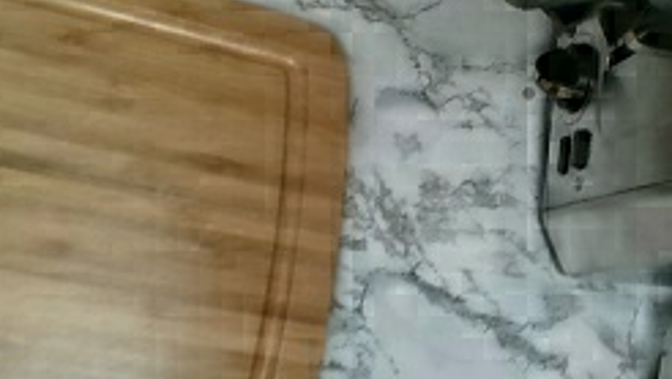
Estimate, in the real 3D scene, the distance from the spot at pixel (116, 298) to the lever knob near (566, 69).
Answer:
My estimate is 19.6 cm.
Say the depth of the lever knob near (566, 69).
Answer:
Approximately 32.8 cm.
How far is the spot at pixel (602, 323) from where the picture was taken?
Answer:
I'd estimate 38.1 cm.
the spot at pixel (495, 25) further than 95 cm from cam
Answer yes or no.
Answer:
no
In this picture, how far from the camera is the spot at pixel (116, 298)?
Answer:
33.3 cm from the camera.
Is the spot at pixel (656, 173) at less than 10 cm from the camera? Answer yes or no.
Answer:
no
